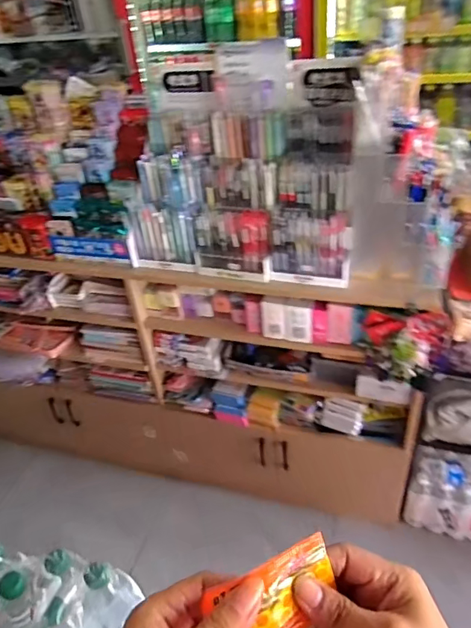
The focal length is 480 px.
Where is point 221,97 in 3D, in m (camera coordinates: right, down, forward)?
(-0.032, -0.494, 1.088)

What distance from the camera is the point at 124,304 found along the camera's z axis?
1314mm

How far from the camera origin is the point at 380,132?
0.910 meters

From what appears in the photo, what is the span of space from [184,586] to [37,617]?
16.71 inches

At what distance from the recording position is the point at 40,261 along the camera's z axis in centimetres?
135.1

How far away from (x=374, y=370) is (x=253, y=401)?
38.5cm

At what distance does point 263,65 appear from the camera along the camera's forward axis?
1.062 m

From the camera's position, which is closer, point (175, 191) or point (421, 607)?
point (421, 607)

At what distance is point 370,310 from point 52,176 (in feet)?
2.886

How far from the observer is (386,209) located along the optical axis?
998mm

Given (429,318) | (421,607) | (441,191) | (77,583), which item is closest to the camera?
(421,607)

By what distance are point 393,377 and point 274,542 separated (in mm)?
742

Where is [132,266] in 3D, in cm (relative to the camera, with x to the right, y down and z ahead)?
(-26.8, -12.3, 123.9)

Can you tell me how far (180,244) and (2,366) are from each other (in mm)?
854

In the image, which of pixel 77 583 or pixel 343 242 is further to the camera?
pixel 343 242

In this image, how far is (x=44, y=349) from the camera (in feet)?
4.975

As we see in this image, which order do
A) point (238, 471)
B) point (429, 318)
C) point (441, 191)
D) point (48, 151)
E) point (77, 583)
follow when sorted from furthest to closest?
point (238, 471)
point (48, 151)
point (441, 191)
point (429, 318)
point (77, 583)

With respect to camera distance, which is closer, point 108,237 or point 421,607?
point 421,607

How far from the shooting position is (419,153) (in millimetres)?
1066

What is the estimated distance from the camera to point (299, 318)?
116.0 centimetres

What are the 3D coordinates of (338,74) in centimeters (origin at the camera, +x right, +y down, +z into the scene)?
(22.5, -52.1, 103.9)

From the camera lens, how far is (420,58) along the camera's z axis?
1913 millimetres

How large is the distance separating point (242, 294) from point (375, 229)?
1.175ft
